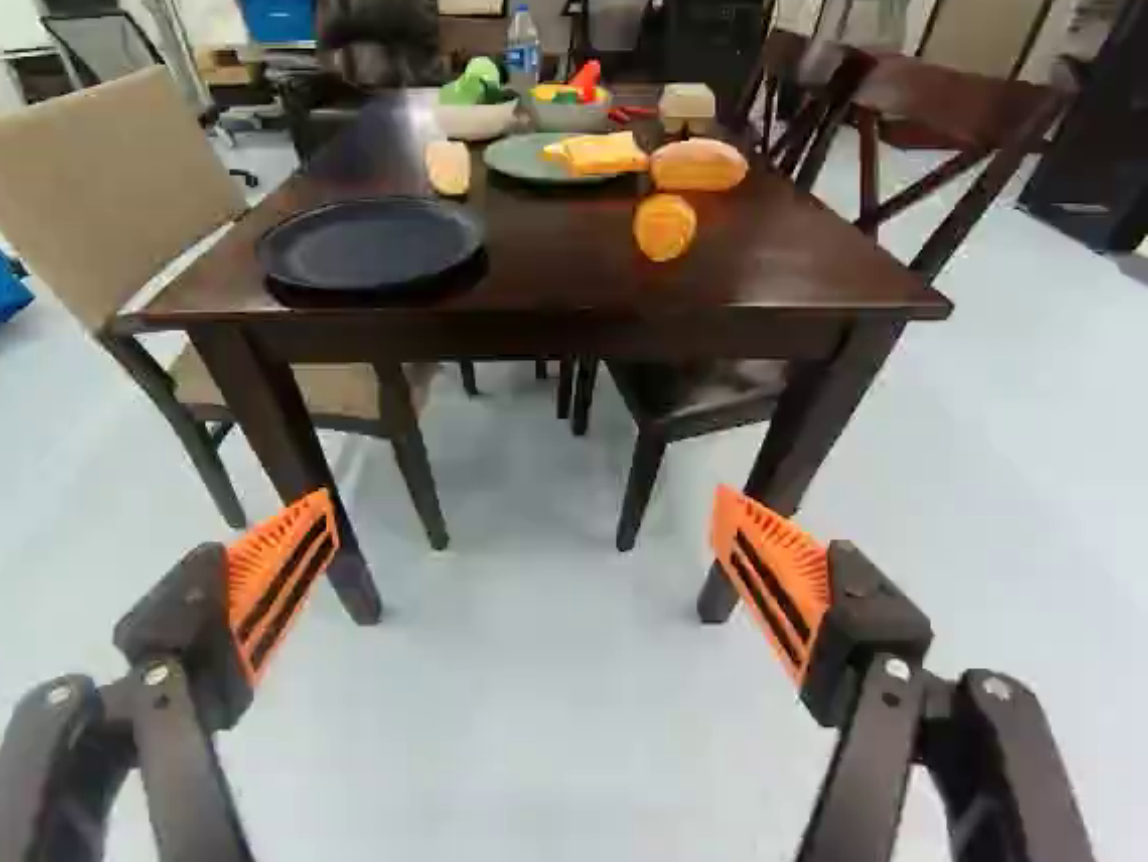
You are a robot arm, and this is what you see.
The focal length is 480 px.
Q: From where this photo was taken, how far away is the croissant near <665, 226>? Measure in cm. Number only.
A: 51.4
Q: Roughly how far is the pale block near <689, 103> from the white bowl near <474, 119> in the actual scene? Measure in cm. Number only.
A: 40.9
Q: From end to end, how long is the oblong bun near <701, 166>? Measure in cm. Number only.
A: 13.3
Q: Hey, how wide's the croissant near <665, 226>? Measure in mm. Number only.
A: 67
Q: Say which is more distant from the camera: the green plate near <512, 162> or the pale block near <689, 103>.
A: pale block
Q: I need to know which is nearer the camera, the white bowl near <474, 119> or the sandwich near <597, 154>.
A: sandwich
